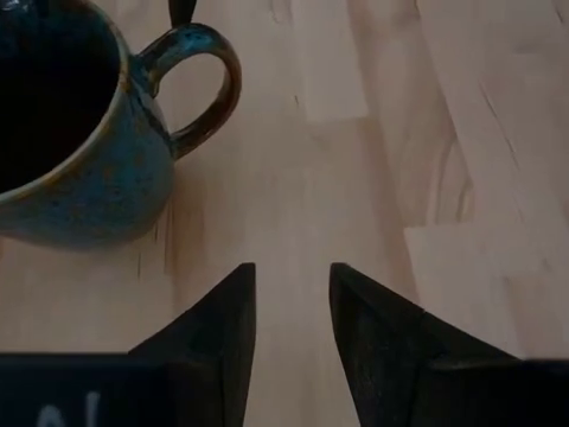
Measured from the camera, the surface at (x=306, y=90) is 266 mm away.
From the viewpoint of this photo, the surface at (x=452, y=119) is 255 mm away.
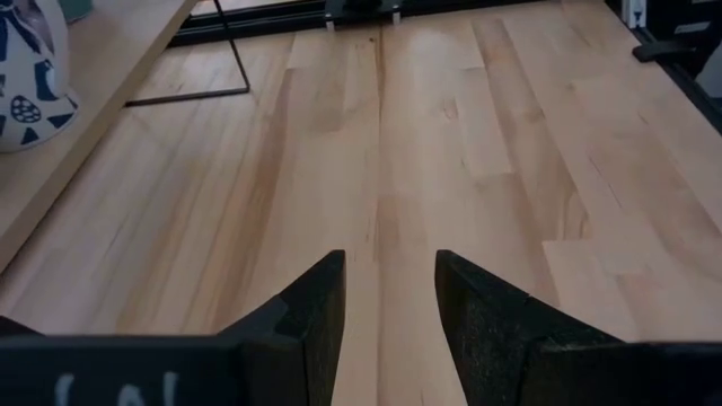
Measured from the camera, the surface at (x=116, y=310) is 319 mm away.
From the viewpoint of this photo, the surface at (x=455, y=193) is 352 mm away.
